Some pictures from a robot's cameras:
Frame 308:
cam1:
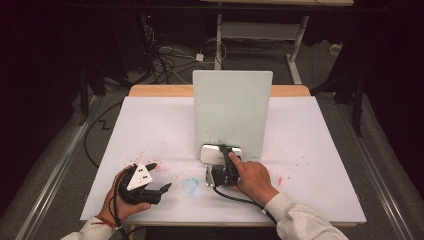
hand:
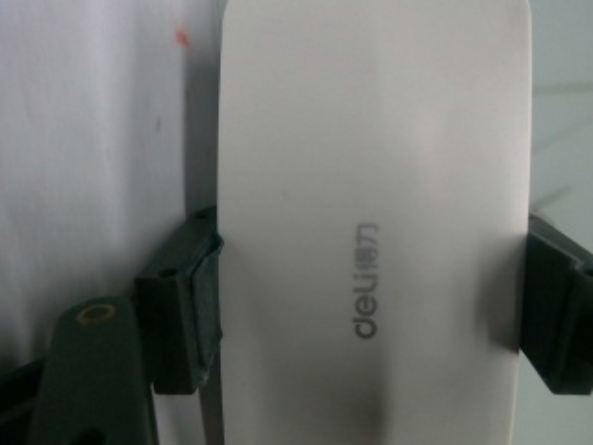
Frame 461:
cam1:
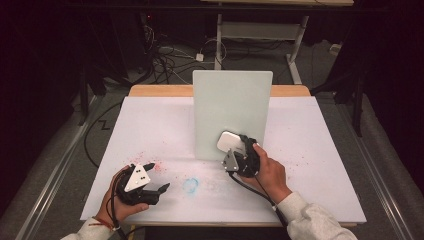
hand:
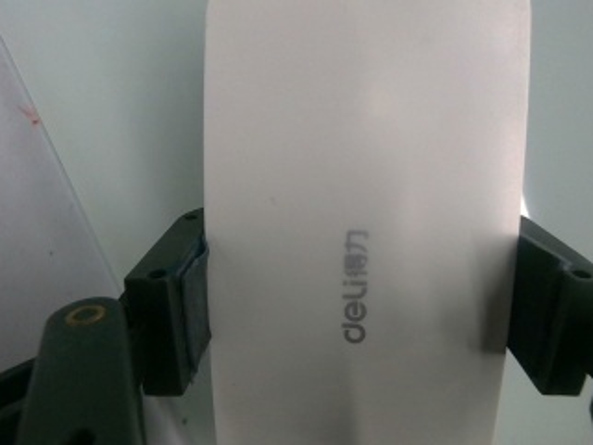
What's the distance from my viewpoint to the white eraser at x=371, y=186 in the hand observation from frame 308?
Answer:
8.2 centimetres
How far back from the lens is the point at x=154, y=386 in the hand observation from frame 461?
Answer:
7.6 centimetres
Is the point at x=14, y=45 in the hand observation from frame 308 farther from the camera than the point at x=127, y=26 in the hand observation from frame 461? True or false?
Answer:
False
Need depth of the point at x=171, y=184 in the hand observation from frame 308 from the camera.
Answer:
9.1 centimetres
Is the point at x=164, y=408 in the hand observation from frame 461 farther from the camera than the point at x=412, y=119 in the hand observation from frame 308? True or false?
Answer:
True
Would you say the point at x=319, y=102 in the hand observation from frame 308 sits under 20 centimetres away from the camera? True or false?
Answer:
True
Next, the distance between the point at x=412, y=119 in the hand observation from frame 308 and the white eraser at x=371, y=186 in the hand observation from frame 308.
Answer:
1.6 centimetres
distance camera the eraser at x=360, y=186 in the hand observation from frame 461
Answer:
8.1 centimetres
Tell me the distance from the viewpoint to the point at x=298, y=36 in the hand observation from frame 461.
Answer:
8.1 centimetres
